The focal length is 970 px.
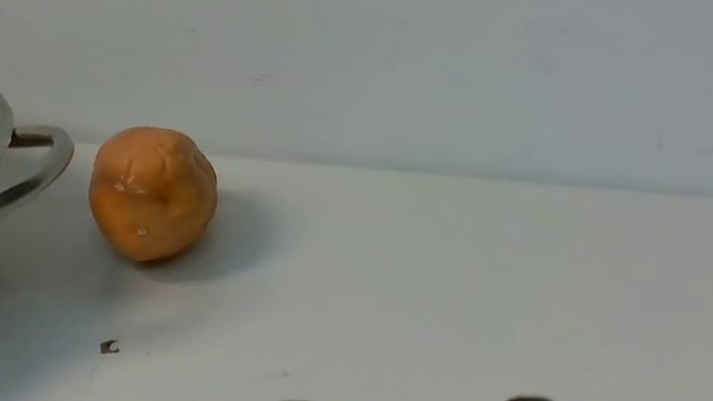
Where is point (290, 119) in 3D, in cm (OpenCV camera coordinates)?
(-4.2, -5.2, 63.1)

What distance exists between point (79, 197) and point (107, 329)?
0.14 meters

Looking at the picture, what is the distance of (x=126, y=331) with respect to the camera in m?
0.46

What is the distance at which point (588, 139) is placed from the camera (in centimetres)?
61.4

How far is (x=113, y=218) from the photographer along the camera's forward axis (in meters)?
0.48

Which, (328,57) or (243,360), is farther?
(328,57)

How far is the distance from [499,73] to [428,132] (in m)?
0.06

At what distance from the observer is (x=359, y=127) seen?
2.061ft

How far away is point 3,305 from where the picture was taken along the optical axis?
0.47 m

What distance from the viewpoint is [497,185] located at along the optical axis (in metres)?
0.62

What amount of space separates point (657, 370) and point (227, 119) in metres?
0.32

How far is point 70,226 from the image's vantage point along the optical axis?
548mm

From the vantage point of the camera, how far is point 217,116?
0.64 metres

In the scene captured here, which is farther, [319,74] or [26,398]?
[319,74]

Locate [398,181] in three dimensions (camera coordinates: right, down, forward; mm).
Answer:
(27, -12, 616)

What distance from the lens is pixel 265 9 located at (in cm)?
59.7

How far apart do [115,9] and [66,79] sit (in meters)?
0.06

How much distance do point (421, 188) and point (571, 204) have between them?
93 millimetres

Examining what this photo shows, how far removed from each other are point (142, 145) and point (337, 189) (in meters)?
0.15

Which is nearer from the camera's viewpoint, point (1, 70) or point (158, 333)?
point (158, 333)

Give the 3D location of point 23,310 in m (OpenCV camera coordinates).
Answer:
(-0.160, 0.053, 0.472)
